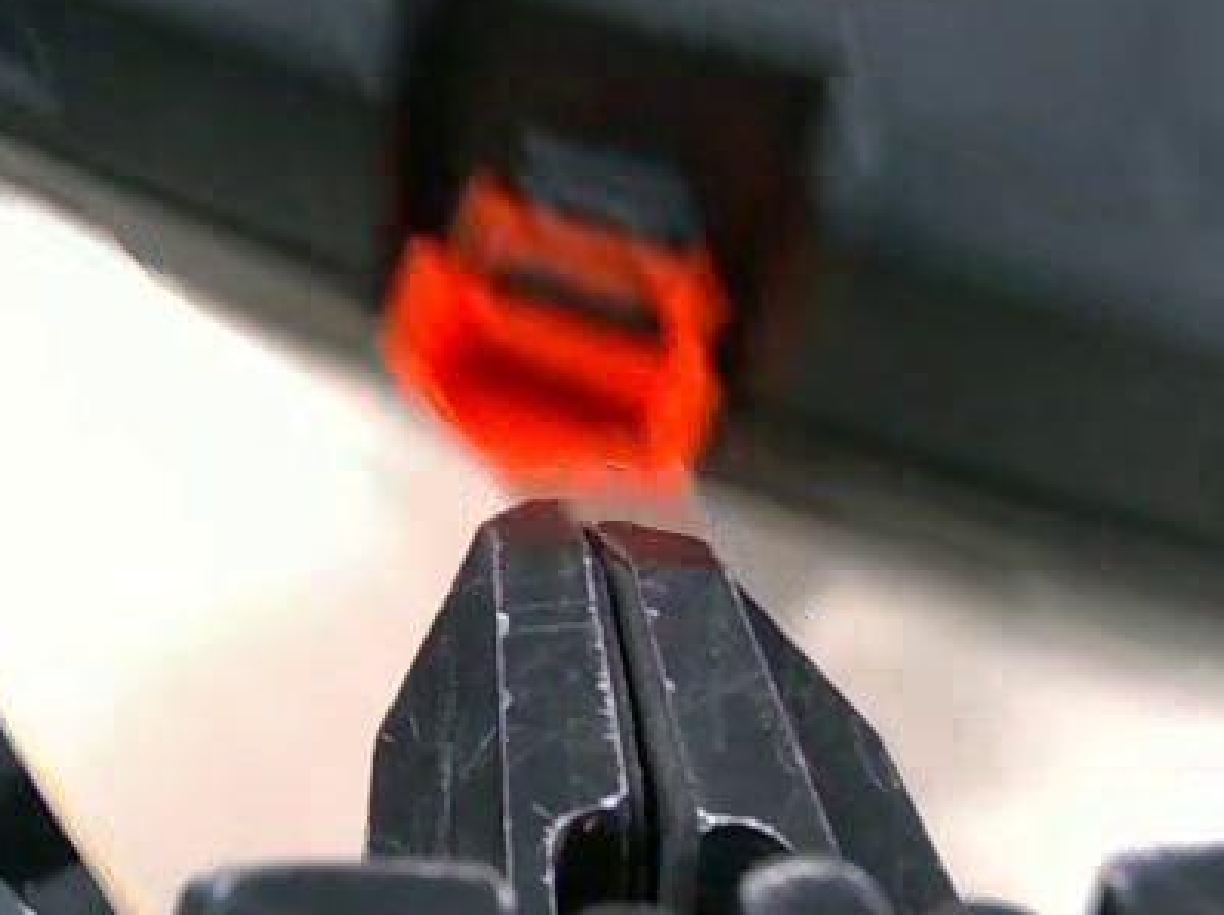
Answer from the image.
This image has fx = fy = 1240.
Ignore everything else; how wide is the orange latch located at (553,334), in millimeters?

approximately 32 millimeters

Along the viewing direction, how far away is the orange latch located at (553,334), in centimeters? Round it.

approximately 11 centimeters

